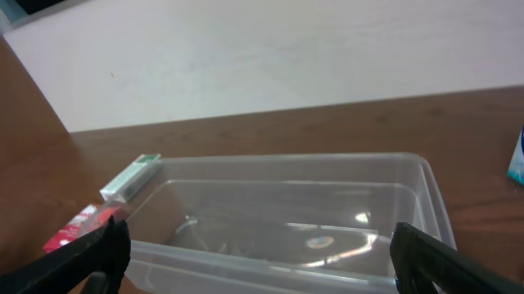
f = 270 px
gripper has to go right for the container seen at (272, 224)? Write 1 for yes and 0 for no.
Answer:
1
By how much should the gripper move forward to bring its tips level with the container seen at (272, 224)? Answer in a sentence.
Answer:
The fingertips would come level with the container seen at (272, 224) after a forward move of 19.0 centimeters.
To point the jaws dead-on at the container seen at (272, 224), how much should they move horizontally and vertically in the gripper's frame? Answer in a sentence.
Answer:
The alignment correction needed for the container seen at (272, 224) in gripper coordinates is 1.5 centimeters to the right and 15.6 centimeters down.
